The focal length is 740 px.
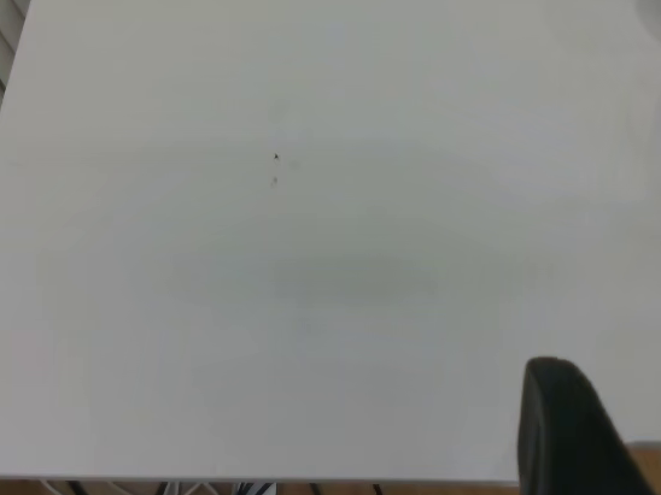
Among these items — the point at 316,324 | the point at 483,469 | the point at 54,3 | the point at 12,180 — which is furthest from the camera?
the point at 54,3

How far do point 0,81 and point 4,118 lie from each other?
0.993 ft

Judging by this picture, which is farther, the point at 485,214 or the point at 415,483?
the point at 485,214

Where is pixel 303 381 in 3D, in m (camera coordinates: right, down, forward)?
(-0.018, 0.090, 0.499)

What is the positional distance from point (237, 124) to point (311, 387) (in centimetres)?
22.4

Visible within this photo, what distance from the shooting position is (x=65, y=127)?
23.60 inches

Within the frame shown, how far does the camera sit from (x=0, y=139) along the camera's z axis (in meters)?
0.598

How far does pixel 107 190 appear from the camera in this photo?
1.877ft

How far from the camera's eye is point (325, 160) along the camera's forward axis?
0.575 meters

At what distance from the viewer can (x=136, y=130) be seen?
0.595 metres

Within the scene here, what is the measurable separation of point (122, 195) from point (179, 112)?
0.084m

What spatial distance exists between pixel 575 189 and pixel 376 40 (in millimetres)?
209

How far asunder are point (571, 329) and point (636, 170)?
14.3 cm

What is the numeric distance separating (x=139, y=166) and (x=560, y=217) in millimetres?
323

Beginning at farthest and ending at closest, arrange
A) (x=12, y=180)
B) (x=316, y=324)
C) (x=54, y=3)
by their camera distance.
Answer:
(x=54, y=3)
(x=12, y=180)
(x=316, y=324)

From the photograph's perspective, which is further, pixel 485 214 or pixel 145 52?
pixel 145 52

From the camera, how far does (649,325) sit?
1.650ft

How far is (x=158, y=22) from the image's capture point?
2.109ft

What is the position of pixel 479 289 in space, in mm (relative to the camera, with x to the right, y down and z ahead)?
(106, 30, 521)

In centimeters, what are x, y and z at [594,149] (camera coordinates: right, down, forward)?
(20.3, -7.6, 56.7)

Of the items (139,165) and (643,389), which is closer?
(643,389)

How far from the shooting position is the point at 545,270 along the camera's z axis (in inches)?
20.65

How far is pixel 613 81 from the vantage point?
0.594 m
